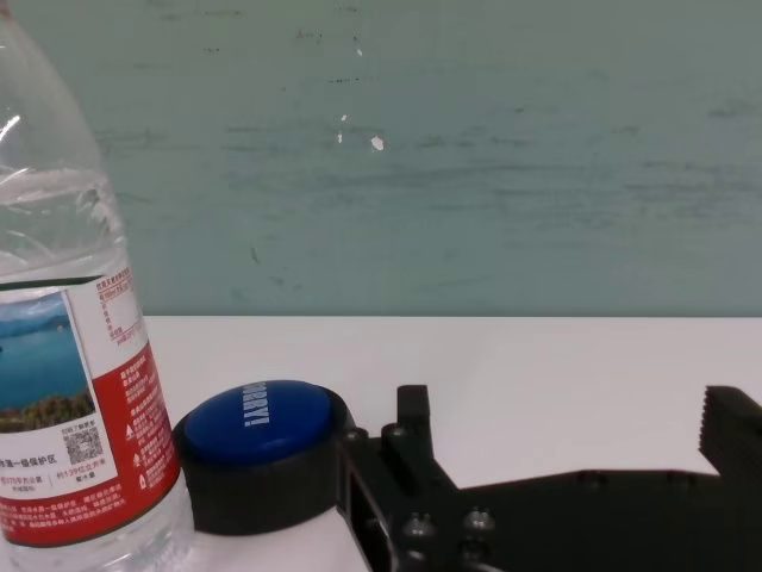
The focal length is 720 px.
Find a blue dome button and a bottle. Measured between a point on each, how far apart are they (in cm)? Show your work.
Blue dome button: at (266, 422), depth ≈ 30.5 cm
Bottle: at (93, 493), depth ≈ 23.7 cm
Offset across the image ≈ 4.5 cm
Depth offset = 30.5 - 23.7 = 6.8 cm
Distance = √(offset across the image² + depth offset²) = √(4.5² + 6.8²) = 8.2 cm
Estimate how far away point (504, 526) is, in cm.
10.9
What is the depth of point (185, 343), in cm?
51.5
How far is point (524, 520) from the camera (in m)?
0.111
